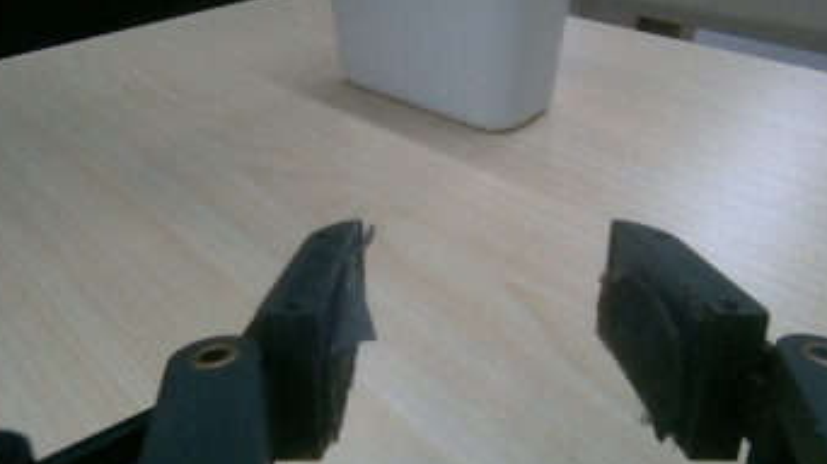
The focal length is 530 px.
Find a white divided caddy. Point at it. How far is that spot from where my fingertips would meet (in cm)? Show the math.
Where the fingertips would meet: at (478, 265), depth: about 11.2 cm
White divided caddy: at (450, 1), depth: about 26.7 cm
Ahead = object depth - fingertip depth = 26.7 - 11.2 = 15.5 cm
Right of the fingertips: about -0.1 cm
Down from the fingertips: about -12.3 cm
Total distance = sqrt(ahead^2 + right^2 + down^2) = sqrt(15.5^2 + (-0.1)^2 + (-12.3)^2) = 19.8 cm
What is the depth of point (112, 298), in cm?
20.0
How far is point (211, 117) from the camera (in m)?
0.319
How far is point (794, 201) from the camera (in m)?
0.250
